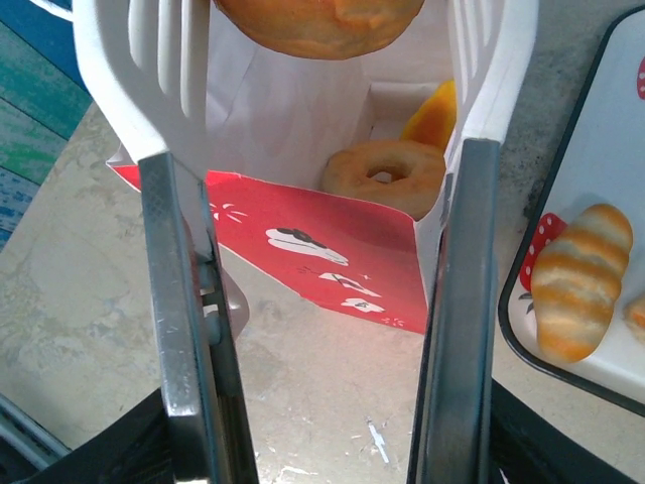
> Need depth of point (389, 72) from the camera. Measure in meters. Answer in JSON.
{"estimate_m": 0.352}
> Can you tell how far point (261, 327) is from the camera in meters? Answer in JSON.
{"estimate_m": 0.387}
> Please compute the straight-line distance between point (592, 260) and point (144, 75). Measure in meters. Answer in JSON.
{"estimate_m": 0.321}
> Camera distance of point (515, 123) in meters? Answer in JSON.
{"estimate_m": 0.381}
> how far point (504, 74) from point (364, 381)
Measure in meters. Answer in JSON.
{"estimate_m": 0.315}
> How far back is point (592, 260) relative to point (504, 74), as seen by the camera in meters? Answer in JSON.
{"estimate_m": 0.220}
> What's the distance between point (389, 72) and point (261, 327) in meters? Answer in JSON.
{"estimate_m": 0.266}
